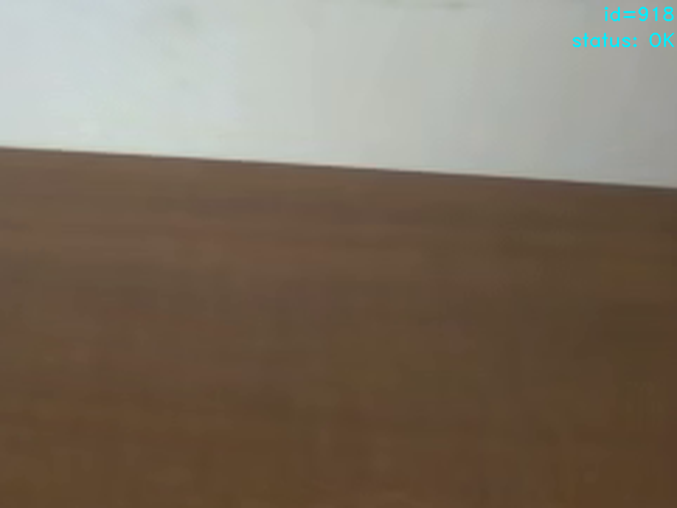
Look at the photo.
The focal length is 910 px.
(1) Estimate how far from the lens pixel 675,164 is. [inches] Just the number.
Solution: 25.6
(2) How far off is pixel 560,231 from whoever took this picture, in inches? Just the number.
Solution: 22.6
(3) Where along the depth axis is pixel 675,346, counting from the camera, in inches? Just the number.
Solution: 18.5
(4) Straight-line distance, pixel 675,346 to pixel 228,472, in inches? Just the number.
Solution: 9.5
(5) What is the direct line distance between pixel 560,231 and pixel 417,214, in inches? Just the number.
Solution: 3.4
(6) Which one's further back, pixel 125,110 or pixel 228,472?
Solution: pixel 125,110
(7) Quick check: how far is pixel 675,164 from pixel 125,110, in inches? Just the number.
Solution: 14.9
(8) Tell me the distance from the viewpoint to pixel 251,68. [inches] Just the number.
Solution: 23.9
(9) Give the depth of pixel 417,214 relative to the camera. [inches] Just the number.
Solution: 22.7
